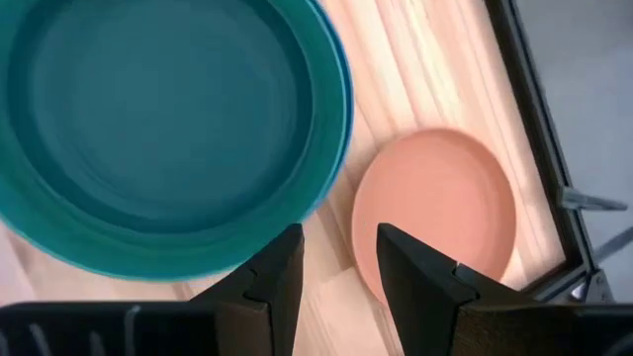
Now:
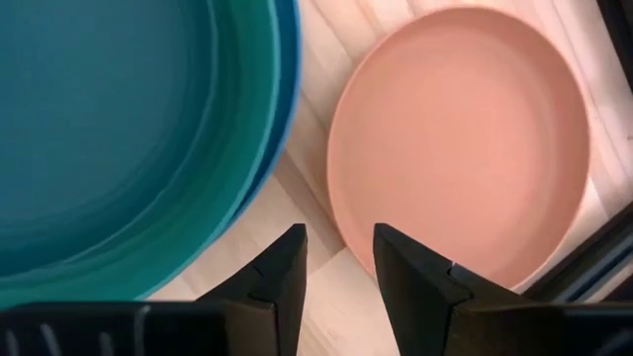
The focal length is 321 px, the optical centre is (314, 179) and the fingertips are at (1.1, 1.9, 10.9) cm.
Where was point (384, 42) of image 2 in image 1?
[398, 142]
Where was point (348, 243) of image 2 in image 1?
[358, 264]
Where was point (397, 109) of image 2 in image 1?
[399, 184]
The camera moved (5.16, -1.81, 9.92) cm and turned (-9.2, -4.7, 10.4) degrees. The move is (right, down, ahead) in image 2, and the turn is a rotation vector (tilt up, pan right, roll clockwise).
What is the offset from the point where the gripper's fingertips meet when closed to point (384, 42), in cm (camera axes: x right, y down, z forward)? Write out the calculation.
In image 1: (398, 142)
Lens distortion: small
Corrected for the turn = (398, 142) rotated by (9.2, 4.7, -10.4) degrees = (417, 69)
Shift in x = 417 - 384 = 33 px
Pixels from centre = 417 - 314 = 103 px
Depth = (focal length · move right - pixels from centre · move ahead) / shift = (321 · 5.16 - 103 · 9.92) / 33 = (1656.36 - 1021.76) / 33 = 634.6 / 33 = 19.2 cm
Right of the camera = (x - centre x) · depth / focal length = (384 - 314) · 19.2 / 321 = 4.2 cm
Down from the camera = (y - centre y) · depth / focal length = (42 - 179) · 19.2 / 321 = -8.2 cm
From the fingertips = (right, down, depth) - fingertips = (4.2, -8.2, 19.2) - (1.1, 1.9, 10.9) = (3.1, -10.1, 8.3) cm
Between the fingers? no
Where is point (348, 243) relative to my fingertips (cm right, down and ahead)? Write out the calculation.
In image 1: (358, 264)
Lens distortion: small
Corrected for the turn = (358, 264) rotated by (9.2, 4.7, -10.4) degrees = (393, 200)
Shift in x = 393 - 348 = 45 px
Pixels from centre = 393 - 314 = 79 px
Depth = (focal length · move right - pixels from centre · move ahead) / shift = (321 · 5.16 - 79 · 9.92) / 45 = (1656.36 - 783.68) / 45 = 872.68 / 45 = 19.4 cm
Right of the camera = (x - centre x) · depth / focal length = (348 - 314) · 19.4 / 321 = 2.1 cm
Down from the camera = (y - centre y) · depth / focal length = (243 - 179) · 19.4 / 321 = 3.9 cm
From the fingertips = (right, down, depth) - fingertips = (2.1, 3.9, 19.4) - (1.1, 1.9, 10.9) = (1.0, 2.0, 8.5) cm
Between the fingers? no
